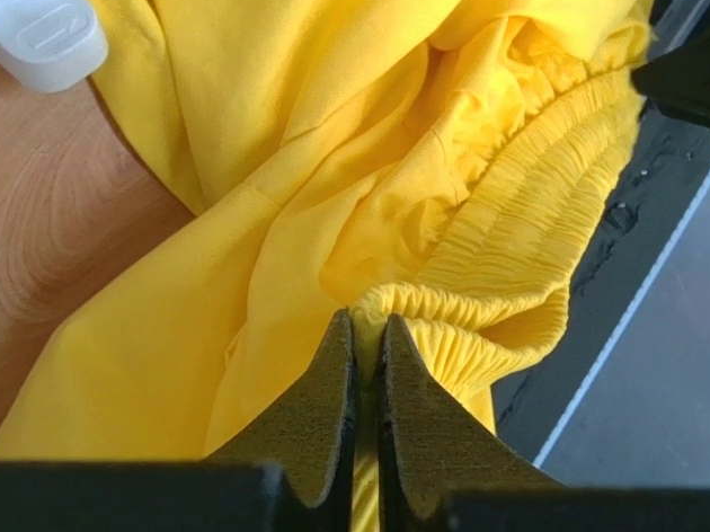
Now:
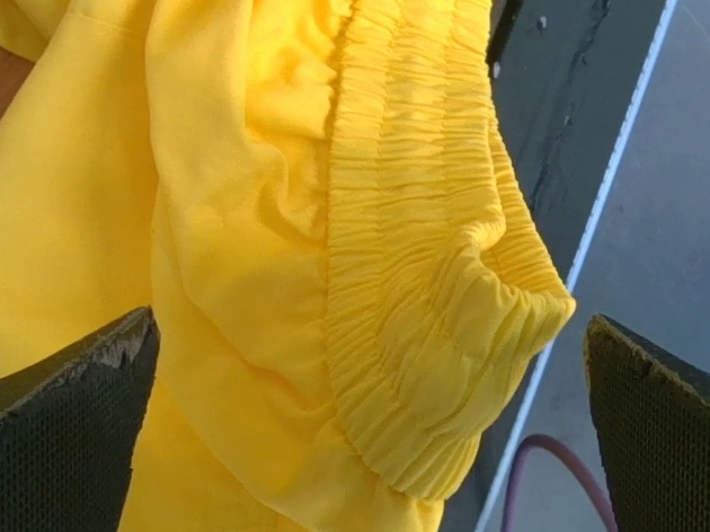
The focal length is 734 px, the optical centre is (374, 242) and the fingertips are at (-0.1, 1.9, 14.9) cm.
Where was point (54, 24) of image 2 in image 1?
[227, 186]
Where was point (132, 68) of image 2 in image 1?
[263, 232]
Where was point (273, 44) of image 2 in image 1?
[362, 243]
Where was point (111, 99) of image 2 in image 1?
[233, 251]
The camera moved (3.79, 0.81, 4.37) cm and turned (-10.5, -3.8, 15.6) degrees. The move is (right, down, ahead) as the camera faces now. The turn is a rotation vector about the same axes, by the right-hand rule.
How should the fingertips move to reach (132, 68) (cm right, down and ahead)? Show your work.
Same point in image 1: (263, 232)
Lens distortion: small
With the camera's turn undone = (263, 232) rotated by (10.5, 3.8, -15.6) degrees = (294, 122)
Parallax in x = 294 − 132 = 162 px
Pixels from centre = 294 − 374 = -80 px
Depth = (focal length × move right − pixels from centre × move ahead) ÷ parallax = (734 × 3.79 − (-80) × 4.37) ÷ 162 = (2781.86 − (-349.6)) ÷ 162 = 3131.46 ÷ 162 = 19.3 cm
Right of the camera = (x − centre x) × depth ÷ focal length = (132 − 374) × 19.3 ÷ 734 = -6.4 cm
Down from the camera = (y − centre y) × depth ÷ focal length = (68 − 242) × 19.3 ÷ 734 = -4.6 cm
From the fingertips = (right, down, depth) − fingertips = (-6.4, -4.6, 19.3) − (-0.1, 1.9, 14.9) = (-6.3, -6.5, 4.4) cm
Would closing now pinch that exact spot? no
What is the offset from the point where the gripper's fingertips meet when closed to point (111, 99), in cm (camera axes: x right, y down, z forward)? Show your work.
Same point in image 1: (233, 251)
Lens distortion: small
With the camera's turn undone = (233, 251) rotated by (10.5, 3.8, -15.6) degrees = (271, 149)
Parallax in x = 271 − 111 = 160 px
Pixels from centre = 271 − 374 = -103 px
Depth = (focal length × move right − pixels from centre × move ahead) ÷ parallax = (734 × 3.79 − (-103) × 4.37) ÷ 160 = (2781.86 − (-450.11)) ÷ 160 = 3231.97 ÷ 160 = 20.2 cm
Right of the camera = (x − centre x) × depth ÷ focal length = (111 − 374) × 20.2 ÷ 734 = -7.2 cm
Down from the camera = (y − centre y) × depth ÷ focal length = (99 − 242) × 20.2 ÷ 734 = -3.9 cm
From the fingertips = (right, down, depth) − fingertips = (-7.2, -3.9, 20.2) − (-0.1, 1.9, 14.9) = (-7.1, -5.8, 5.3) cm
Would closing now pinch that exact spot? no
